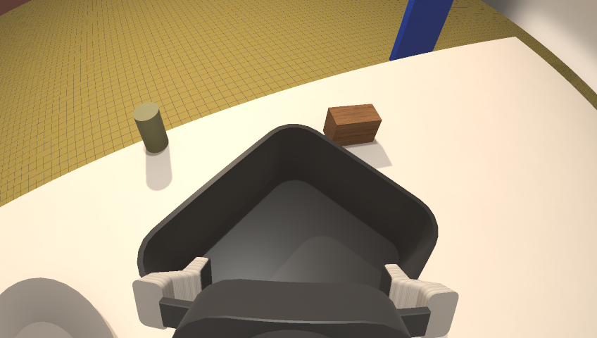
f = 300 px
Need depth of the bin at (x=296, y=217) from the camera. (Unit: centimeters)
28.4 cm

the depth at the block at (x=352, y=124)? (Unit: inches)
12.6 in

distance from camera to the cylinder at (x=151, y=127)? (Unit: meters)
0.284 m

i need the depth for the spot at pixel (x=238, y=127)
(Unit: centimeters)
34.9 cm

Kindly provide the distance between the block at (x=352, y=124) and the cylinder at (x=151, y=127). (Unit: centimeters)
21.2 cm

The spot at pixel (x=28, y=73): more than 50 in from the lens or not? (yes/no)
yes

